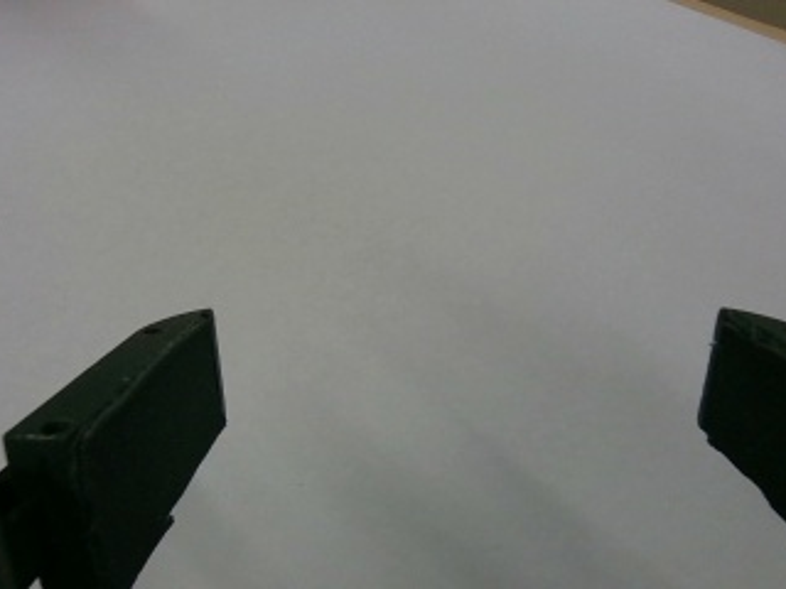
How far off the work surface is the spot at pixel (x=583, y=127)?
0 millimeters.
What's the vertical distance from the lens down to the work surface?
126 millimeters.
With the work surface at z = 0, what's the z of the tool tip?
37 millimeters.
